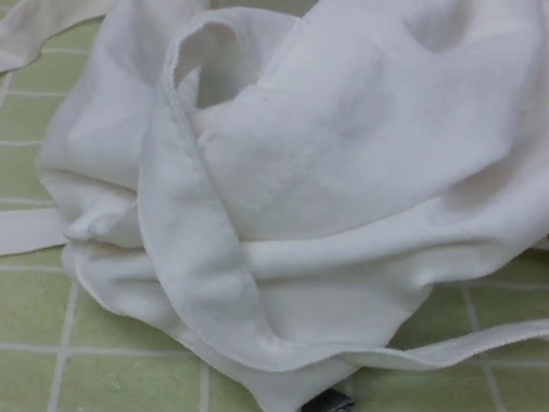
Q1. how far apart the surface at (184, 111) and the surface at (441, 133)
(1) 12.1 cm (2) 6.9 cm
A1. 2

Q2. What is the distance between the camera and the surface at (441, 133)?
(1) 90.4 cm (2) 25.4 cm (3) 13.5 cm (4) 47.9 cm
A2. 2

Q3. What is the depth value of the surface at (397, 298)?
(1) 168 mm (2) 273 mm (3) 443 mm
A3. 2

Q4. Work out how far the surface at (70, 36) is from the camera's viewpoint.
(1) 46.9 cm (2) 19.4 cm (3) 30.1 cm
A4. 1

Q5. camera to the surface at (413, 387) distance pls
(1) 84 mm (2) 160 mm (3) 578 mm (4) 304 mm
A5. 4

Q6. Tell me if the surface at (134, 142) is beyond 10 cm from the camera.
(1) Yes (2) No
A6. 1

